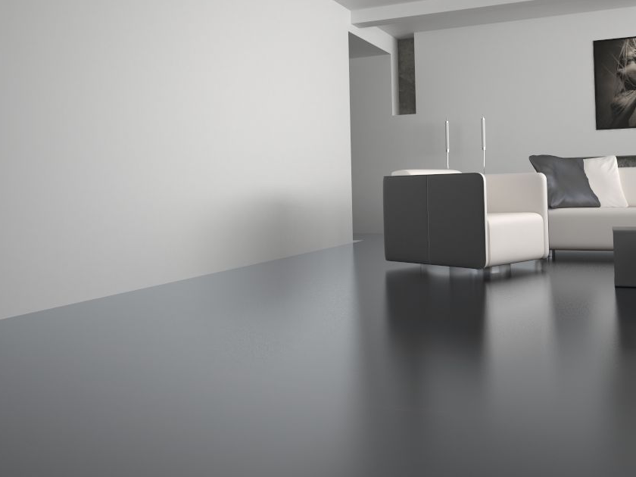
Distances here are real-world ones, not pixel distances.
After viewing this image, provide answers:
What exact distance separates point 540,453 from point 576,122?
6.61 meters

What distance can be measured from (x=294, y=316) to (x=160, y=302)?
0.88m

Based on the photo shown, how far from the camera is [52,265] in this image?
3.47 m

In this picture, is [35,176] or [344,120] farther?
[344,120]

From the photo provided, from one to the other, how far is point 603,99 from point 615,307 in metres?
4.85

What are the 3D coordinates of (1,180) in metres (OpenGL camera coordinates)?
(-1.49, 0.28, -3.17)

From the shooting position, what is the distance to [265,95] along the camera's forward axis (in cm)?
538

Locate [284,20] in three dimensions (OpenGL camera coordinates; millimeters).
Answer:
(-295, 1898, -5652)

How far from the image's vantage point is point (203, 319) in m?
3.08

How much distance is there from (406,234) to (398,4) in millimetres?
3203

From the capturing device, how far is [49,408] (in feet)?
6.16

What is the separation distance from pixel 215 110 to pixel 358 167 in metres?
3.98

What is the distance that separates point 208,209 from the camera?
4.70 metres

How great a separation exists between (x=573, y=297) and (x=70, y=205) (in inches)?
104

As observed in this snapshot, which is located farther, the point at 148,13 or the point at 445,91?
the point at 445,91

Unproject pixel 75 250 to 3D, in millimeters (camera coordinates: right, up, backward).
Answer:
(-1290, -58, -3606)

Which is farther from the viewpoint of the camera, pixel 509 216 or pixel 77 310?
pixel 509 216

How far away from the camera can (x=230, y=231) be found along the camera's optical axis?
4962 millimetres

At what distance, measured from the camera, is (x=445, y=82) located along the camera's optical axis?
794cm

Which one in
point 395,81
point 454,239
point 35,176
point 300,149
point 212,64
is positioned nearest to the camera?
point 35,176

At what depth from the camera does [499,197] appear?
4885mm

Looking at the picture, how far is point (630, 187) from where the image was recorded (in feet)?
18.1

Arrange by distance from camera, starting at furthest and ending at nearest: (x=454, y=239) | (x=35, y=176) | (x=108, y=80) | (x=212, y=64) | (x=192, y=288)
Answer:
(x=212, y=64) → (x=454, y=239) → (x=192, y=288) → (x=108, y=80) → (x=35, y=176)
